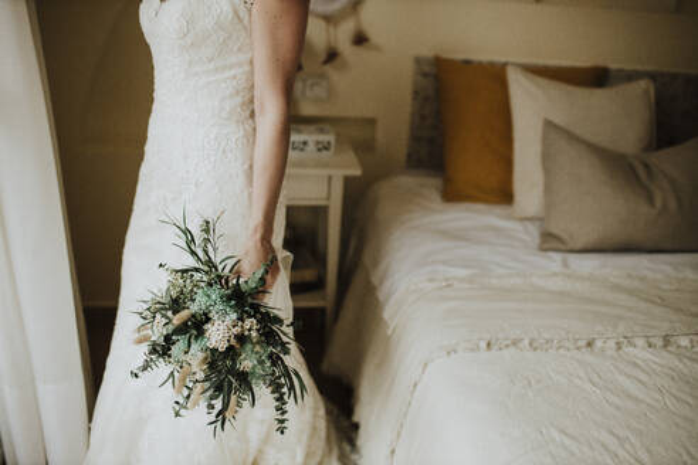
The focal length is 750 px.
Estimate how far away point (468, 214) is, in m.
2.289
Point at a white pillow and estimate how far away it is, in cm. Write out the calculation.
Pixel: (578, 116)
Edge pixels: (514, 148), (653, 92)
Apparent span = sqrt((653 - 514)**2 + (148 - 92)**2) = 150 px
Actual span ~ 44.9 cm
Distance from the camera = focal length * actual span / apparent span = 750 * 44.9 / 150 = 224.5 cm
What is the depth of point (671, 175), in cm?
208.9
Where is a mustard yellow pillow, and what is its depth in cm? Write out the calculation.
Pixel: (485, 125)
Edge pixels: (444, 199), (527, 67)
Apparent span = sqrt((527 - 444)**2 + (199 - 67)**2) = 156 px
Actual span ~ 48.7 cm
Distance from the camera = focal length * actual span / apparent span = 750 * 48.7 / 156 = 234.1 cm
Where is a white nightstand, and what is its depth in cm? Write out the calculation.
Pixel: (329, 197)
Edge pixels: (325, 332), (338, 139)
Apparent span = sqrt((338 - 325)**2 + (332 - 139)**2) = 193 px
Actual span ~ 58.4 cm
Distance from the camera = focal length * actual span / apparent span = 750 * 58.4 / 193 = 226.9 cm
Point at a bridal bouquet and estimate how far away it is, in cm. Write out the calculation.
Pixel: (216, 335)
Edge pixels: (165, 221), (278, 431)
Apparent span = sqrt((278 - 165)**2 + (431 - 221)**2) = 238 px
Actual span ~ 48.3 cm
Distance from the camera = focal length * actual span / apparent span = 750 * 48.3 / 238 = 152.2 cm
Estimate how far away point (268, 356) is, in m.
1.510
